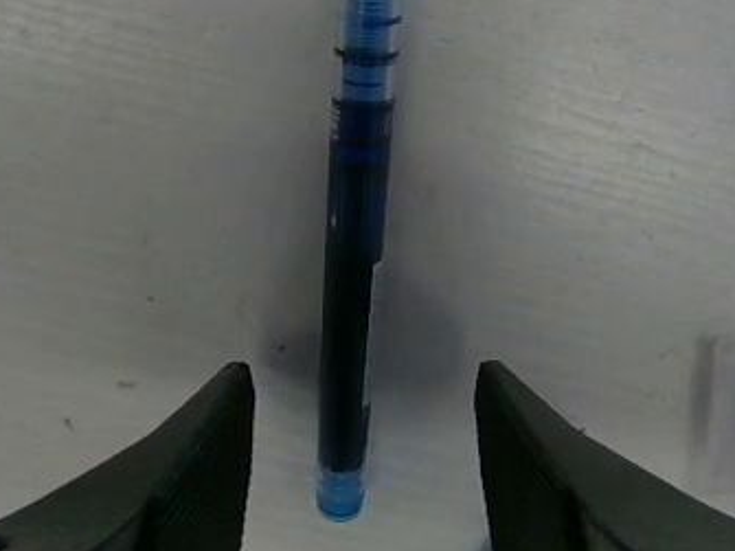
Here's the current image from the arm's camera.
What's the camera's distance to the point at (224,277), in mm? 151 mm.
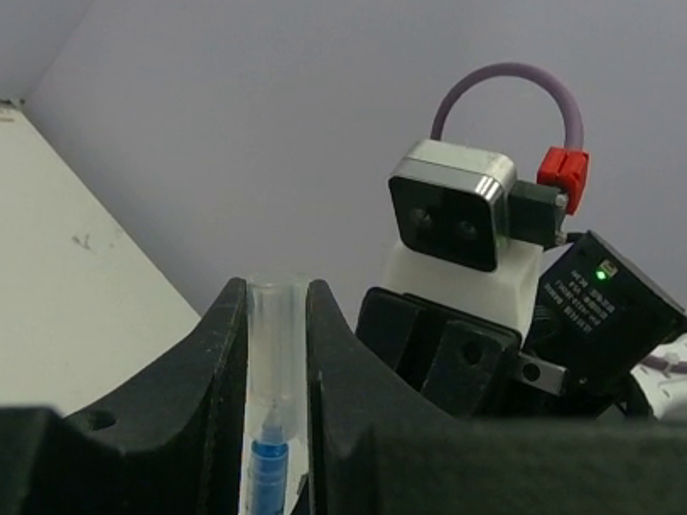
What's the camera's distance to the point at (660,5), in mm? 706 mm.
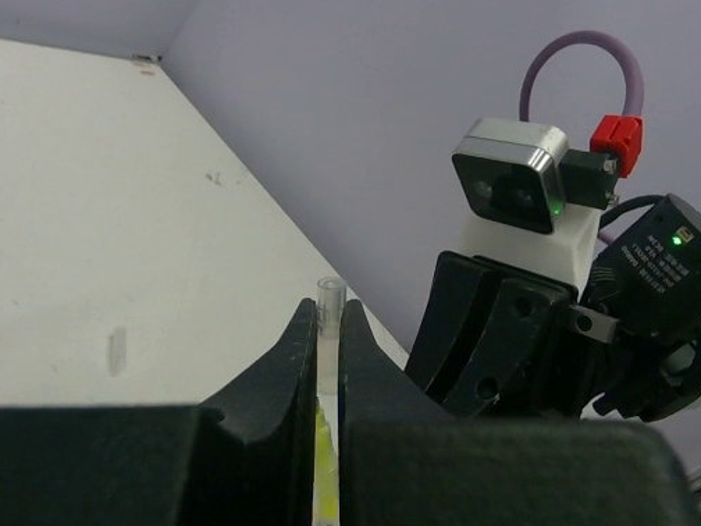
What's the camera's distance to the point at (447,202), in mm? 788 mm.
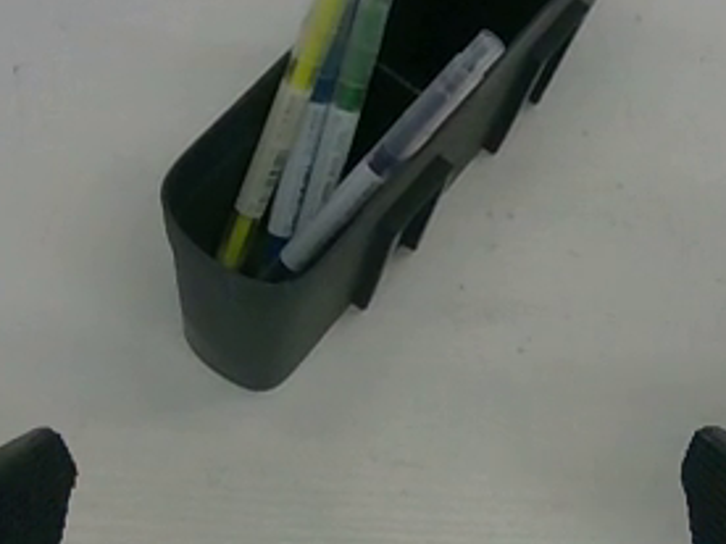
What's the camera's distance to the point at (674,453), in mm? 383 mm.
